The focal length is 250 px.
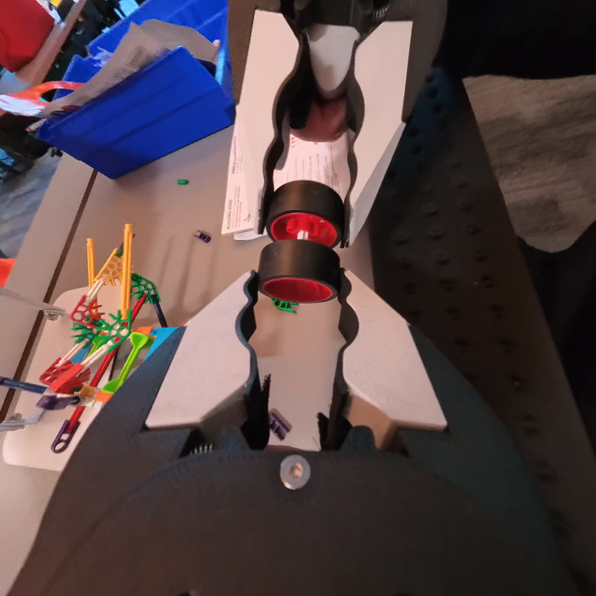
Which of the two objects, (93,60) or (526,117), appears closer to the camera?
(93,60)

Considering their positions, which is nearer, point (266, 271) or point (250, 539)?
point (250, 539)

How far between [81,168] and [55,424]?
0.512 metres

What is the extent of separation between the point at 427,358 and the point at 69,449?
1.254 feet

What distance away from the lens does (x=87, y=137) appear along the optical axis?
375 millimetres

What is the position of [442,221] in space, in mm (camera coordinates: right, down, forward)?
(111, -59, 193)

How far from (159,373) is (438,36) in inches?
7.01

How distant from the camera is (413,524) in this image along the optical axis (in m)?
0.043

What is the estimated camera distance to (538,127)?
1.043 metres

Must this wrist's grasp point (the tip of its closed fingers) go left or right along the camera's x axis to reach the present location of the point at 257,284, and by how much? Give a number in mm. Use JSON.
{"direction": "left", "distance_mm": 20}

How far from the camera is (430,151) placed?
21.6 centimetres

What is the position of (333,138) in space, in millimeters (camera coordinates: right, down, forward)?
(26, -115, 181)

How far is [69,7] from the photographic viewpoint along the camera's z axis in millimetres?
1768

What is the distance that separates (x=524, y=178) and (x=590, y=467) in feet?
4.200

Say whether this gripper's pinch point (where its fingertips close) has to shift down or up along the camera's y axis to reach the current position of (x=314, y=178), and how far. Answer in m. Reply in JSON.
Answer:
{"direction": "up", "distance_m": 0.108}

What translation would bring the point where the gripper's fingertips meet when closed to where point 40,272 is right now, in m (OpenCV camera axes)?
(-0.456, -0.030, 0.291)

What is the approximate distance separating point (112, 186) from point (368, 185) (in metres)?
0.513

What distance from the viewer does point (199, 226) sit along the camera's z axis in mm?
327

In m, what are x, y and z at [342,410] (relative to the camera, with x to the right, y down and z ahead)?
(0.013, 0.034, 0.075)

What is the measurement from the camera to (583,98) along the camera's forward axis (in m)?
1.024

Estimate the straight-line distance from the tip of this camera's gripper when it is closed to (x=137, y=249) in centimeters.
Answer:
31.7

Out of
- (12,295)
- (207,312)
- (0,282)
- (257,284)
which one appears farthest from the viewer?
(0,282)

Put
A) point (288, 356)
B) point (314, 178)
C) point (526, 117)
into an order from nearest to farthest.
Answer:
1. point (288, 356)
2. point (314, 178)
3. point (526, 117)

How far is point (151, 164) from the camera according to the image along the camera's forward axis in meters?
0.426

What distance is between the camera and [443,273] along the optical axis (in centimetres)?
17.9

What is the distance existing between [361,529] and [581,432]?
0.548ft

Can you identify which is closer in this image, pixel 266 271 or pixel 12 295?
pixel 266 271
